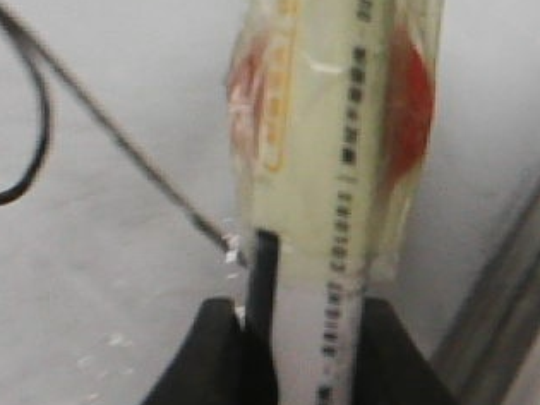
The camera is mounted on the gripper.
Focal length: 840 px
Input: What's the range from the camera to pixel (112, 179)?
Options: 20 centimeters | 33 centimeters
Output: 20 centimeters
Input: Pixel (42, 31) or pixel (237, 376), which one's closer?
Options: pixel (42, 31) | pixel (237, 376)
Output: pixel (237, 376)
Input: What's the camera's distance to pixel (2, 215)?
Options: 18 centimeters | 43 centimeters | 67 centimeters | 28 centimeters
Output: 18 centimeters
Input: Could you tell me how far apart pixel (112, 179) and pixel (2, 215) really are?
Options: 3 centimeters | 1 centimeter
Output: 3 centimeters
